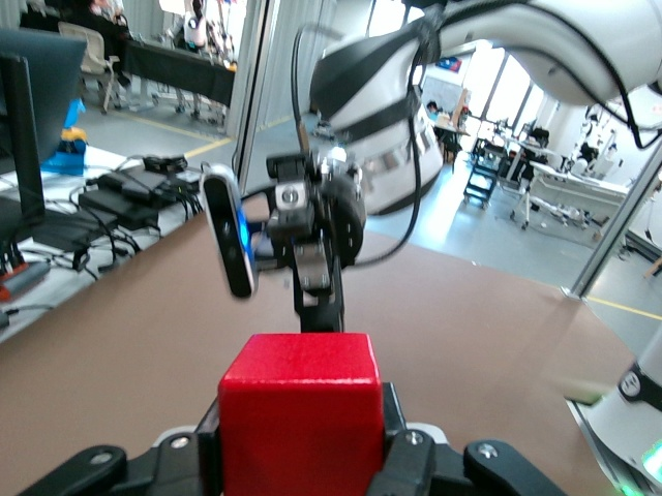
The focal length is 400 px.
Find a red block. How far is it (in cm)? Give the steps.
Pixel: (302, 407)
Endpoints: (221, 417), (382, 413)
Size in pixels = √((382 − 221)² + (417 − 413)²) = 161 px
Real size ≈ 4.8 cm
Distance from the camera = focal length × real size / size in pixels = 400 × 4.8 / 161 = 11.9 cm
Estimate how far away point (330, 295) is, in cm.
40.3
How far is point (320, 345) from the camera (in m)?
0.151
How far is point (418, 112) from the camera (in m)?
0.409
